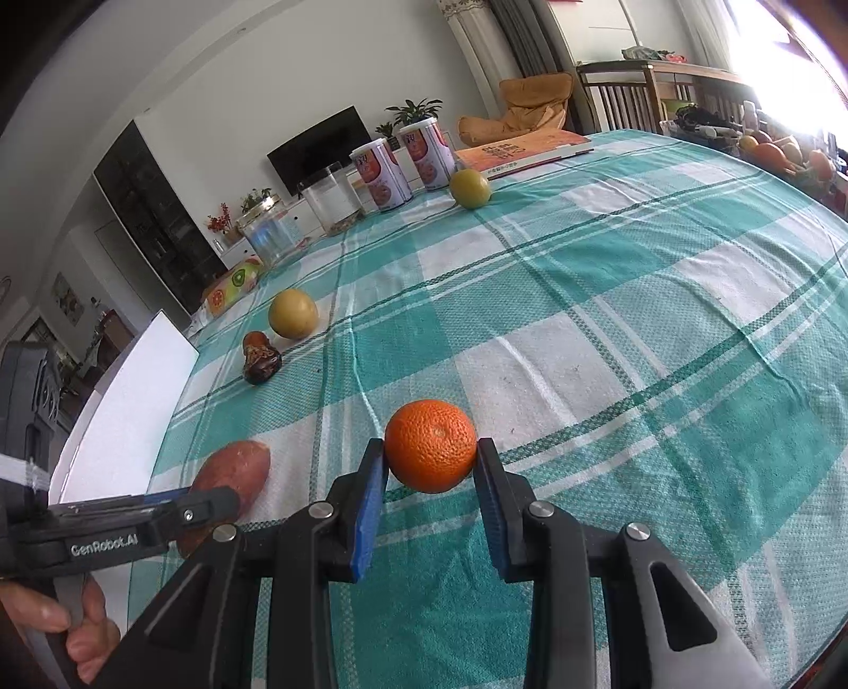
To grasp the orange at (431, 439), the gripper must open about 3.2 cm.
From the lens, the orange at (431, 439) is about 10.6 cm away.
